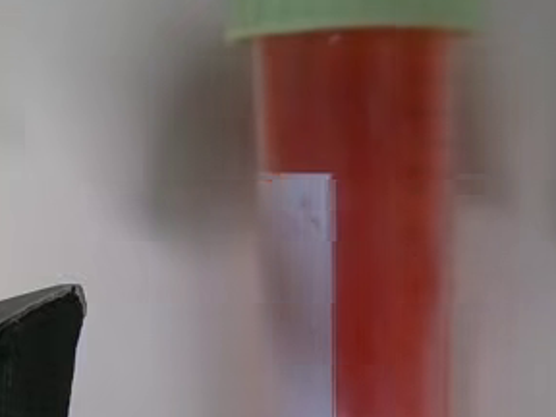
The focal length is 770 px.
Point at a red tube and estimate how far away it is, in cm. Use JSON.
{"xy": [356, 99], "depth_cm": 9.7}
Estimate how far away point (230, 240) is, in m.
0.124
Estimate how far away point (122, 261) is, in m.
0.127
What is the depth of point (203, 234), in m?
0.124
